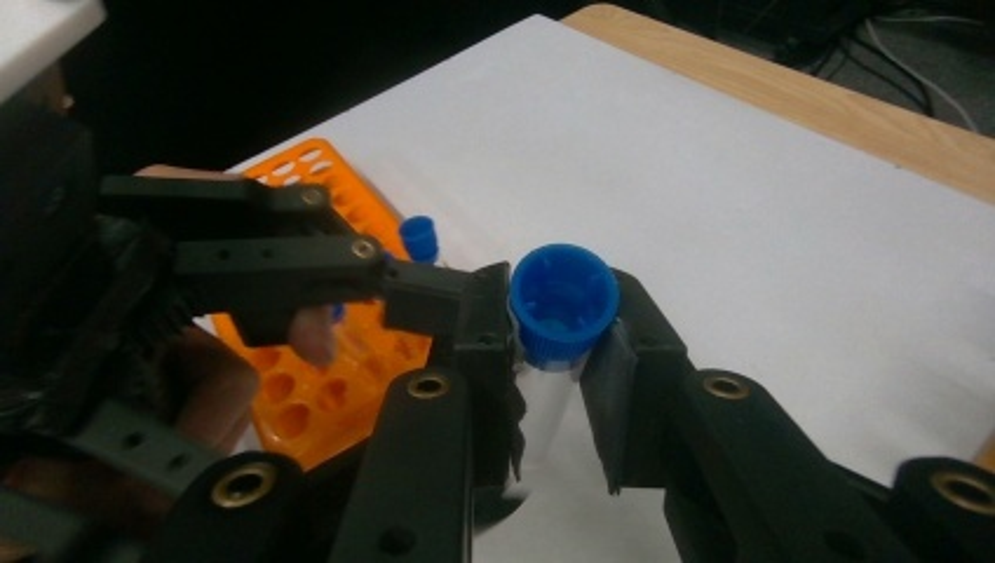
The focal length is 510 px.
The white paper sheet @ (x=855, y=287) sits 11.9 in from the camera.
